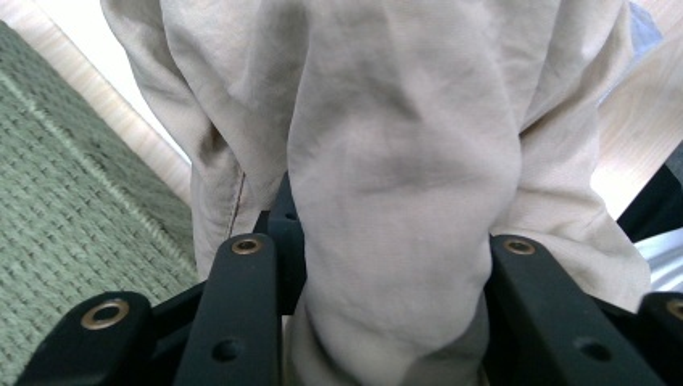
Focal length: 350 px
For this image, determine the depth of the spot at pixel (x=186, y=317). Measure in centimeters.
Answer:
7.2 centimeters.
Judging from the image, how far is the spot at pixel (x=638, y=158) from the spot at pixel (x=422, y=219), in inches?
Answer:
14.2 inches.
